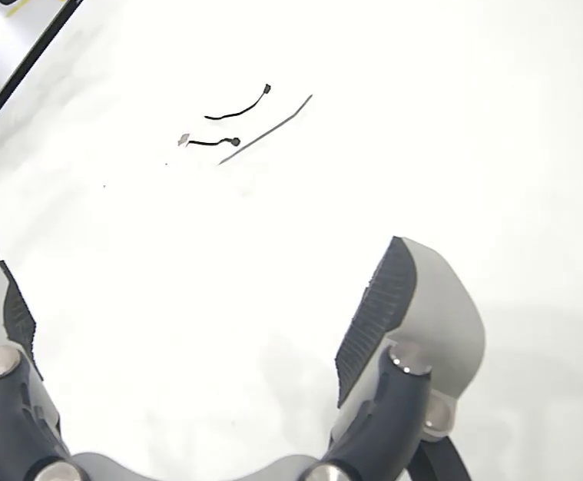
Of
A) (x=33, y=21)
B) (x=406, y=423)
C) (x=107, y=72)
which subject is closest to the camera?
(x=406, y=423)

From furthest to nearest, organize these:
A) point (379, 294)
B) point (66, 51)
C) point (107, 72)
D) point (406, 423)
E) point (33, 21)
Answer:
point (33, 21) → point (66, 51) → point (107, 72) → point (379, 294) → point (406, 423)

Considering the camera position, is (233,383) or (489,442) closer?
(489,442)

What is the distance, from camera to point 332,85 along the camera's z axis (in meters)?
0.267

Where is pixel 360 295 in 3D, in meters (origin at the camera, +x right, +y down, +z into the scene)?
(0.035, 0.031, 0.212)

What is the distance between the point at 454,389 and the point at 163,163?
0.284m

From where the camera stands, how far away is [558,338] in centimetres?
17.6

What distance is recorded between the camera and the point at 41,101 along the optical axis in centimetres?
44.5

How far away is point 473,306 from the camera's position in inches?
3.57

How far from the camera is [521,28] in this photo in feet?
0.745

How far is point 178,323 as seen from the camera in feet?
0.818

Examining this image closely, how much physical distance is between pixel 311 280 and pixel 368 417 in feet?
0.499

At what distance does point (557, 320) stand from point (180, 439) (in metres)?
0.204

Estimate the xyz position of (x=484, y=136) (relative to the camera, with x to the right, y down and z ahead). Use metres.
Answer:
(0.102, -0.055, 0.216)

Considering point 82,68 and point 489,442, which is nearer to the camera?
point 489,442

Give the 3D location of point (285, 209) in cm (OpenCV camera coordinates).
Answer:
(-0.6, -1.8, 24.8)

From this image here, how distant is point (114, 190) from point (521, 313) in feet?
1.019

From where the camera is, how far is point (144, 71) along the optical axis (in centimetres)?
37.2

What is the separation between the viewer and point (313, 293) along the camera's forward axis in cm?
22.2

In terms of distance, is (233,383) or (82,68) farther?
(82,68)

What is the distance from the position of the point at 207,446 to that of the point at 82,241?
0.700ft

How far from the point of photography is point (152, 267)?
275 millimetres

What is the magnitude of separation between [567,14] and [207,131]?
0.801 ft
